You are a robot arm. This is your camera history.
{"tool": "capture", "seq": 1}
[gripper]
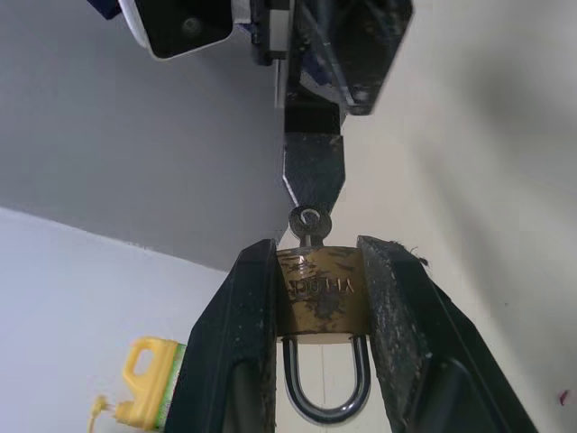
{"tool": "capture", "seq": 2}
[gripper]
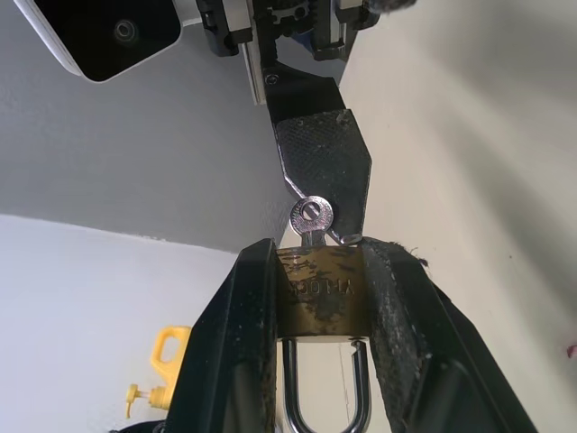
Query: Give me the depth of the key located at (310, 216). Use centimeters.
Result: 11.0 centimetres
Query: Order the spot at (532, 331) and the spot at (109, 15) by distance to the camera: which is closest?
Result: the spot at (109, 15)
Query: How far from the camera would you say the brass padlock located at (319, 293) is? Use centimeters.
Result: 8.8 centimetres
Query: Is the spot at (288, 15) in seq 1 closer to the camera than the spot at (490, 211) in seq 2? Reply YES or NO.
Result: YES
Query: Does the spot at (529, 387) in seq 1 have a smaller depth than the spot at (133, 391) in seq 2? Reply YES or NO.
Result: YES
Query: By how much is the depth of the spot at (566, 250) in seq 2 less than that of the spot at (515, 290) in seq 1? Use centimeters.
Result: 2.8 centimetres
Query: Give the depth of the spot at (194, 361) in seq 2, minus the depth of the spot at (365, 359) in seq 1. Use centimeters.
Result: -2.5 centimetres
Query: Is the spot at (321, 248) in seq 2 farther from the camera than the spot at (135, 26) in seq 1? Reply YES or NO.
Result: NO
